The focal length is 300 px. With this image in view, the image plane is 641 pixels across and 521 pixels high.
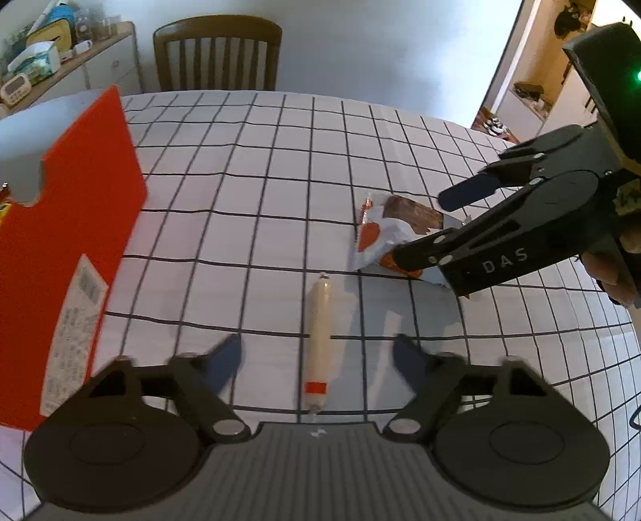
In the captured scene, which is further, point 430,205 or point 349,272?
point 430,205

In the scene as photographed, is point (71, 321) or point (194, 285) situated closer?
point (71, 321)

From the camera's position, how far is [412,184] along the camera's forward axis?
0.890 ft

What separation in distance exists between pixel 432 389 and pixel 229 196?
210mm

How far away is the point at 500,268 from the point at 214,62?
39.65 inches

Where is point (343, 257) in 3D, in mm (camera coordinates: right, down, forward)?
(19, -7, 212)

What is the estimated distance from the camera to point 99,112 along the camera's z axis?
5.02 inches

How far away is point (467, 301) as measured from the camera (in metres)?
0.204

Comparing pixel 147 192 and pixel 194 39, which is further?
pixel 194 39

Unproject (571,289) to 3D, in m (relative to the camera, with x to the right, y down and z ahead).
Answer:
(0.265, 0.023, 0.228)

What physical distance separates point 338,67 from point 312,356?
3.197 feet

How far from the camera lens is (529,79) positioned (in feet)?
5.928

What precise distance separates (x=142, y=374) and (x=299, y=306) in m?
0.118

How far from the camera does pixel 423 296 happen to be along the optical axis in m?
0.201

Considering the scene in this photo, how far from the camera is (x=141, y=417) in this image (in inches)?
2.20

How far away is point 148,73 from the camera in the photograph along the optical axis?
2.468 feet

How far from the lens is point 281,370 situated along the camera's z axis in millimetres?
163

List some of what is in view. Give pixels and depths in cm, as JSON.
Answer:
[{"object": "sausage stick", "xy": [319, 345], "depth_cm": 16.6}, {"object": "bench", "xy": [248, 172], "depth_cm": 25.0}, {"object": "chair", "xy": [218, 52], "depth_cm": 72.8}]
